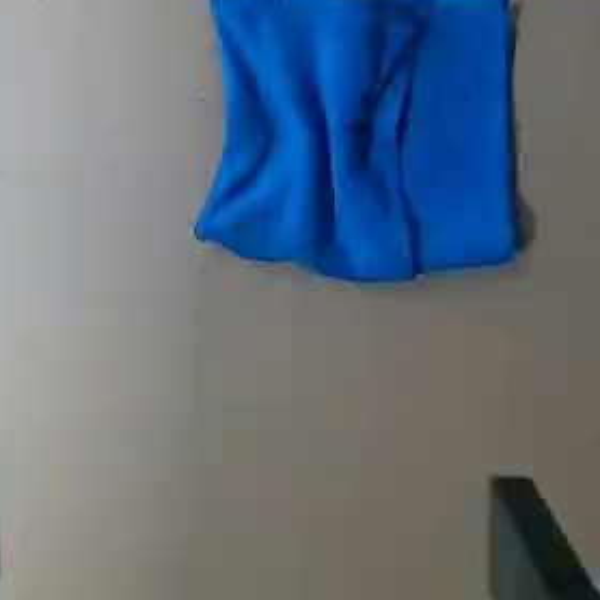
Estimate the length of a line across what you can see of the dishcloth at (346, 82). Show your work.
Physical span ~ 14.3 cm
Edges: (223, 81), (512, 85)
Span in the image = sqrt((512 - 223)**2 + (85 - 81)**2) = 289 px
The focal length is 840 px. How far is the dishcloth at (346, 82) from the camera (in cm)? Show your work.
Depth = focal length * physical span / span in the image = 840 * 14.3 / 289 = 41.6 cm
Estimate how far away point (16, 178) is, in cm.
44.2
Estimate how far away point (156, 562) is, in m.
0.492
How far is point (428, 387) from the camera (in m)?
0.459
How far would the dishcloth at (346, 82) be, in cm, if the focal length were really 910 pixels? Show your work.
Depth = focal length * physical span / span in the image = 910 * 14.3 / 289 = 45.0 cm
